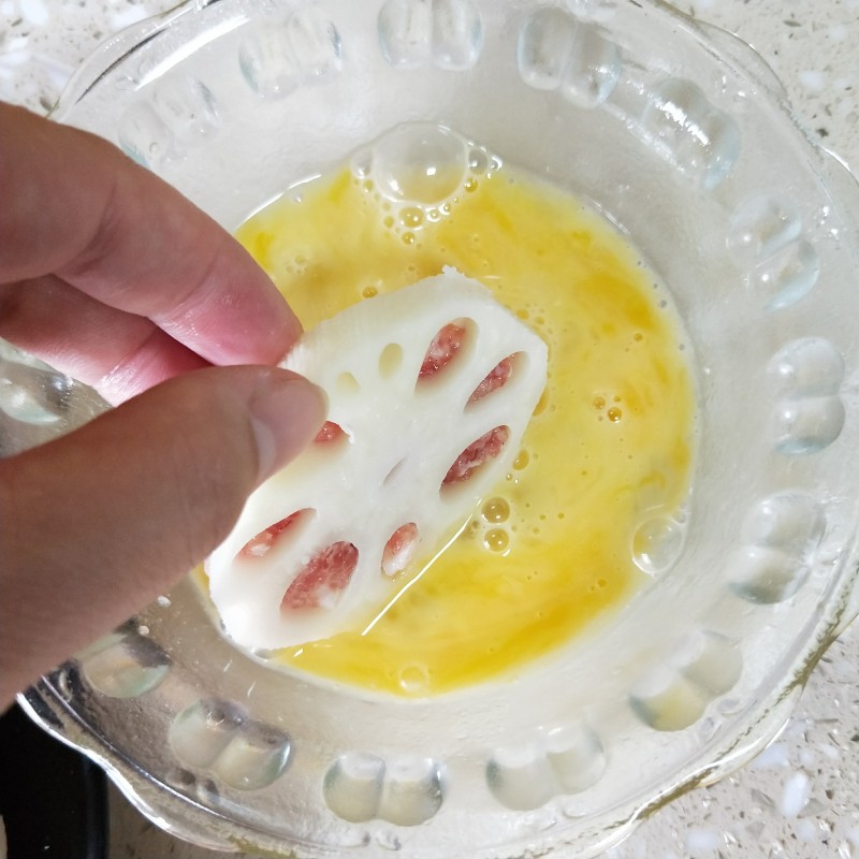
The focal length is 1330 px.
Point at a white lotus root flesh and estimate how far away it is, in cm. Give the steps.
Position in the image: (379, 459)
Opposite edges: (244, 645), (495, 301)
Span in the image = √((495 - 244)² + (645 - 301)²) = 426 px
True span ≈ 7.6 cm
Depth = focal length × true span / span in the image = 1330 × 7.6 / 426 = 23.7 cm
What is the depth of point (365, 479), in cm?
23.4
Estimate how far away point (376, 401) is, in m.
0.229
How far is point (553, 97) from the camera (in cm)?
25.9
